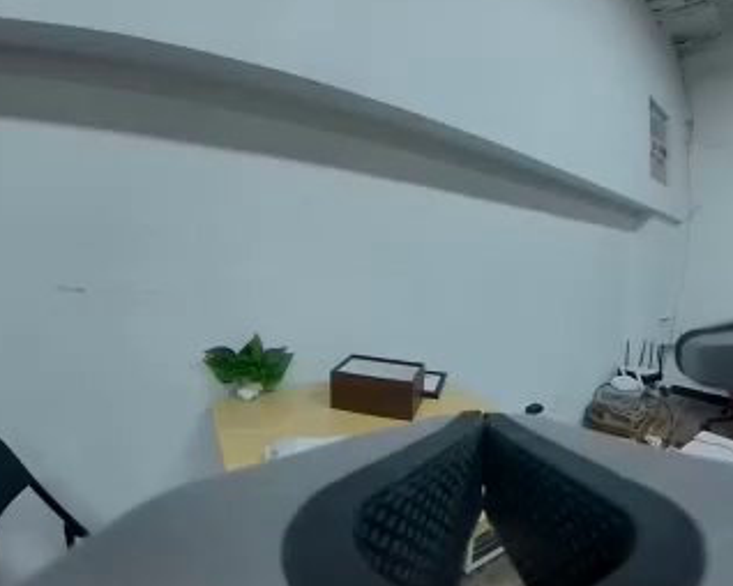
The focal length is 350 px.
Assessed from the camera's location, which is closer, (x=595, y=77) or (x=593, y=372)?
(x=595, y=77)

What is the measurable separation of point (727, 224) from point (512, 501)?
3.239 m

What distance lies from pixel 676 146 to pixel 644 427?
218.9 centimetres

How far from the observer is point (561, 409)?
167.4 centimetres

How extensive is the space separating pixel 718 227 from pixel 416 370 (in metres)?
2.857

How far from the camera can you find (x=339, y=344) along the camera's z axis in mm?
1053

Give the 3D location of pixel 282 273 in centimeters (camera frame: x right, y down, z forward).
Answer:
(-22.1, -4.9, 94.9)

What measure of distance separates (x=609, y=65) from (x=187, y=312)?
7.057 feet

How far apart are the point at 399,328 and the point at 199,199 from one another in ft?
2.225

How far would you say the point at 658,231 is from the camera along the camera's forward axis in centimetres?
199.3

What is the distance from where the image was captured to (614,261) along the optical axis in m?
1.763

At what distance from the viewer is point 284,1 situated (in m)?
0.665

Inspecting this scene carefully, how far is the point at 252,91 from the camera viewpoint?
824 millimetres

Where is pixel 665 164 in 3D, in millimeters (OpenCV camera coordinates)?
(2092, -898, 1758)

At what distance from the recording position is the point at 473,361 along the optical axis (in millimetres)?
1306

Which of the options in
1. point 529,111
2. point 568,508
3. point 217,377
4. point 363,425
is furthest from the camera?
point 529,111

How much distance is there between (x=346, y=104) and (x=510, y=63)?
2.127 feet

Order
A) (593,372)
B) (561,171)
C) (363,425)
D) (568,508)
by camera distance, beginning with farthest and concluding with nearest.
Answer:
1. (593,372)
2. (561,171)
3. (363,425)
4. (568,508)

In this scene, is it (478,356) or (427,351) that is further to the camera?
(478,356)

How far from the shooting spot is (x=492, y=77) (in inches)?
37.93

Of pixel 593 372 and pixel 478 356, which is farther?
pixel 593 372

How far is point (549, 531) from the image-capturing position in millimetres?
70

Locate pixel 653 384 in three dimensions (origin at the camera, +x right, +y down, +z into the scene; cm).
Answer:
(173.7, 65.5, 168.8)
